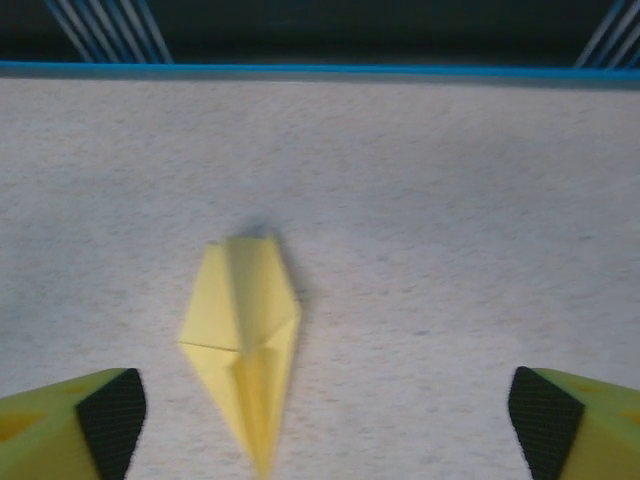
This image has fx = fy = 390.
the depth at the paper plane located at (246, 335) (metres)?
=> I'd say 0.321m.
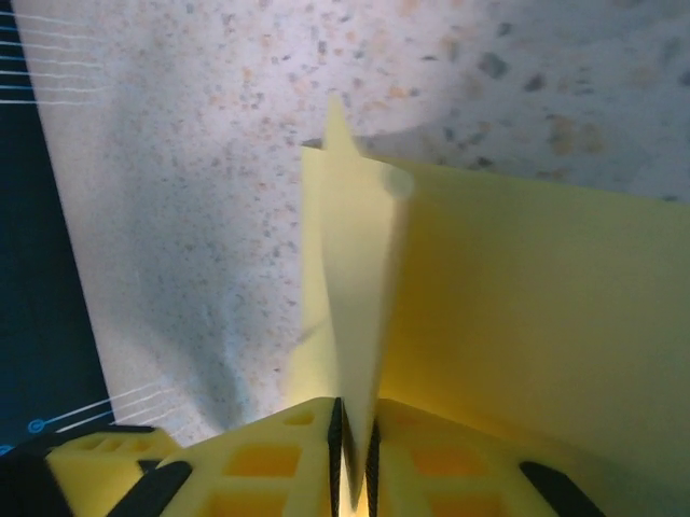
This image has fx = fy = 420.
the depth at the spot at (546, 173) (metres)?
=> I'd say 0.063m.
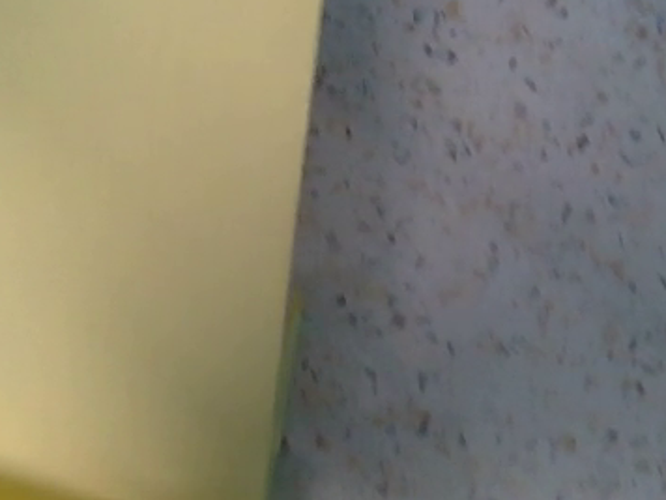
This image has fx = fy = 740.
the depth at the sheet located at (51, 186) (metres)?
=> I'd say 0.121m.
